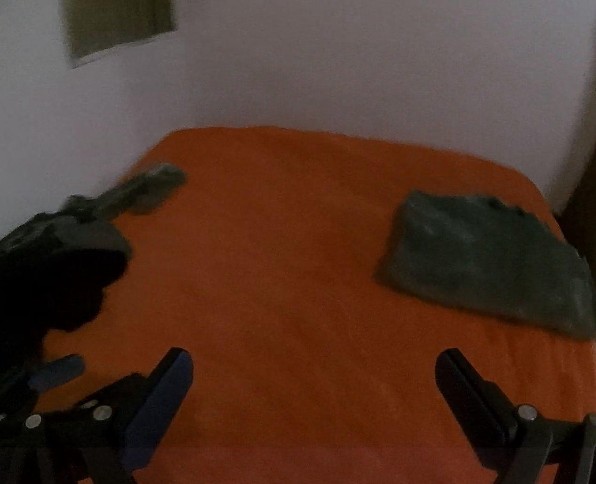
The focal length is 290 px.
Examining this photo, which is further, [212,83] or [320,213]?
[212,83]

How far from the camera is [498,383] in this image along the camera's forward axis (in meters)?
0.355

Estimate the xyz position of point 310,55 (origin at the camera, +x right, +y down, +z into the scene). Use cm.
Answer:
(3.5, -71.8, 94.4)

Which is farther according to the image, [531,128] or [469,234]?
[531,128]

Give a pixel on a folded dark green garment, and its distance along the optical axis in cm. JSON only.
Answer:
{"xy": [490, 256], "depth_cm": 49.8}

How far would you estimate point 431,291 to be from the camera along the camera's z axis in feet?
1.580

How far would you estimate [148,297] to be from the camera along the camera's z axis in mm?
511

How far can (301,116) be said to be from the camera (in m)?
1.123

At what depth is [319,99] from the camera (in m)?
1.052

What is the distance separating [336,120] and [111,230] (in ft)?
2.984

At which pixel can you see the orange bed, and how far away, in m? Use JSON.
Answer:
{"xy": [297, 277], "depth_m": 0.541}

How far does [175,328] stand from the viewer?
46.4 centimetres

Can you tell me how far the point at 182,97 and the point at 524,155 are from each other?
5.000 ft

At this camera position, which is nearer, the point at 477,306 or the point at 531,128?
the point at 477,306

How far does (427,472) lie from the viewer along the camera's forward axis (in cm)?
27.7

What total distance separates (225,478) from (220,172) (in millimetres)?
752

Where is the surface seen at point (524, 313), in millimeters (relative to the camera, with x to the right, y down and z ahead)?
(438, 130, 421)

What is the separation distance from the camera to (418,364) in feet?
1.323

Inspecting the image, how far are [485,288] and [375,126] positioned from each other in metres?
0.821
